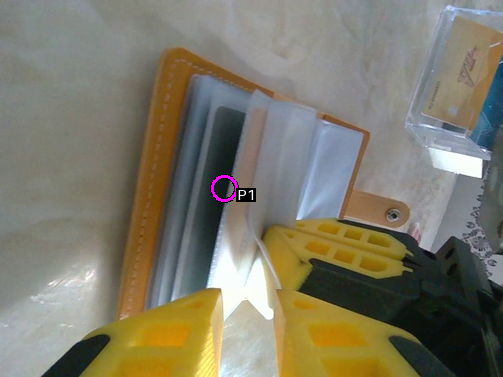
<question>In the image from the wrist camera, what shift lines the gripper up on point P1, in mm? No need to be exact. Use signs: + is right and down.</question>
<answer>-10, -16</answer>
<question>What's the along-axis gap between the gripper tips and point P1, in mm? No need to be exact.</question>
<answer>46</answer>
